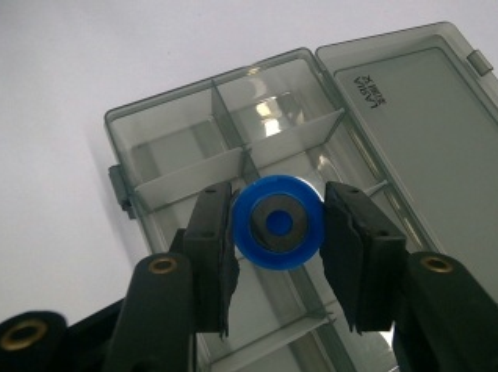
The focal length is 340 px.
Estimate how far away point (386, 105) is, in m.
0.240
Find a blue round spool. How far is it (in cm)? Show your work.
Position in the image: (279, 183)
Endpoints: (277, 175), (277, 269)
Apparent size = 269 − 175 = 94 px
Real size ≈ 2.5 cm
Distance from the camera = focal length × real size / apparent size = 340 × 2.5 / 94 = 9.0 cm
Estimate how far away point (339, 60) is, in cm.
23.7
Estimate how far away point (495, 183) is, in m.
0.233
